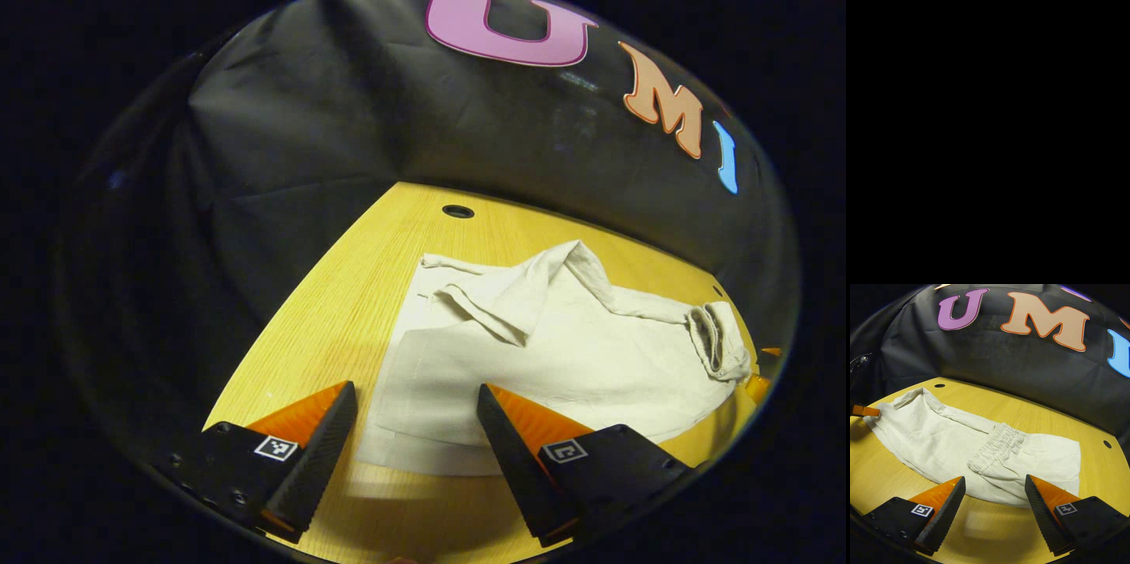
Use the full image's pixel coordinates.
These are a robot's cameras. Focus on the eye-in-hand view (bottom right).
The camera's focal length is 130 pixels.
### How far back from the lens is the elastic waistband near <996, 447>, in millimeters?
around 232 millimeters

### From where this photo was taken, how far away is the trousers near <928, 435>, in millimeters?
around 274 millimeters

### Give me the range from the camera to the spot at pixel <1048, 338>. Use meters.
around 0.327 meters

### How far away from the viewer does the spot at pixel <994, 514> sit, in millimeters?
around 154 millimeters

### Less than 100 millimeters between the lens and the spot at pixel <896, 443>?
nope

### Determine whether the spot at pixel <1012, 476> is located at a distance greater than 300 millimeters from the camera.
nope

